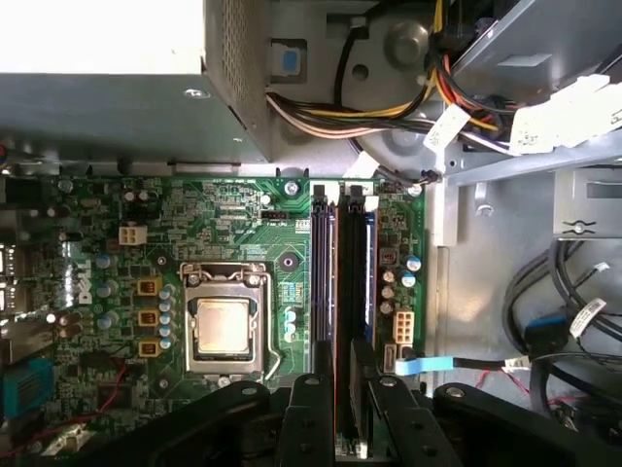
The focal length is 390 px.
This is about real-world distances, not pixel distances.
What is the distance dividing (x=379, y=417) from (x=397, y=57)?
209 mm

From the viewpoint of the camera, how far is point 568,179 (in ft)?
0.61

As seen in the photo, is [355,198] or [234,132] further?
[355,198]

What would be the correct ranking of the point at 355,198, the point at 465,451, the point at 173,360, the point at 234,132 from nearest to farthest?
the point at 465,451 → the point at 234,132 → the point at 355,198 → the point at 173,360

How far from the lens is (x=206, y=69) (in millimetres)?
82

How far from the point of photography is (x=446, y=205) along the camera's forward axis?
23.2cm

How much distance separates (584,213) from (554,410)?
13.3cm

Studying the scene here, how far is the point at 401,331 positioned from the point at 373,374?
0.333 ft

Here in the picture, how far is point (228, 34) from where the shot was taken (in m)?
0.10

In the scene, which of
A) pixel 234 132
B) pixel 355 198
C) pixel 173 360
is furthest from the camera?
pixel 173 360

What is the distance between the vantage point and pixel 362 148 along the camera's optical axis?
0.23m

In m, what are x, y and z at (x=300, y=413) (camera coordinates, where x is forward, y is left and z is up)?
(0.091, 0.003, -0.042)

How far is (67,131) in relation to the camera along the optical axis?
0.14 metres

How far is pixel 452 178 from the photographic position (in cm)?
22.1

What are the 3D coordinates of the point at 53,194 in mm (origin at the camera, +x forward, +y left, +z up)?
(223, 151, 26)

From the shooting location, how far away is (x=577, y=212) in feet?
0.61

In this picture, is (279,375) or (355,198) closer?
(355,198)

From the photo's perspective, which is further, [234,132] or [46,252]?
[46,252]

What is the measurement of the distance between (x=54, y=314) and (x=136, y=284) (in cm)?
5.2

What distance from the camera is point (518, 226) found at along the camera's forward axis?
0.807ft

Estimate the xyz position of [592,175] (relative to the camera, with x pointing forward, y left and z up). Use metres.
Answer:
(0.185, -0.136, 0.030)

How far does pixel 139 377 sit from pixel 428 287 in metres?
0.18

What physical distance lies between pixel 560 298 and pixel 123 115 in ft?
0.88
